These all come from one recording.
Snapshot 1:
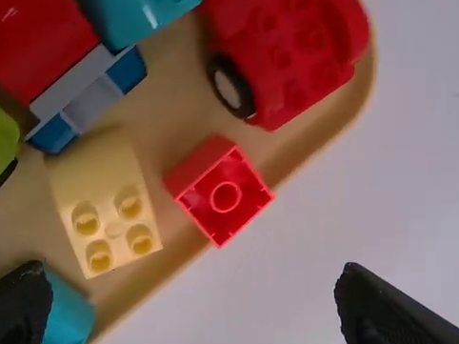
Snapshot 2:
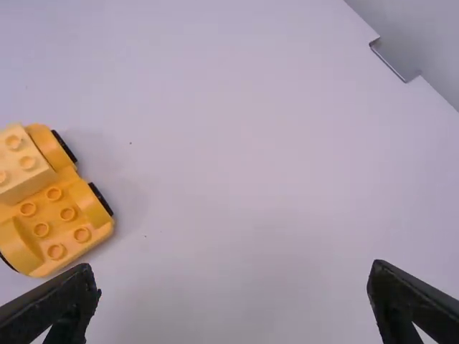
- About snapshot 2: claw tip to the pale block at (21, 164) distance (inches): 5.6
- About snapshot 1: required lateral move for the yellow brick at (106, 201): left
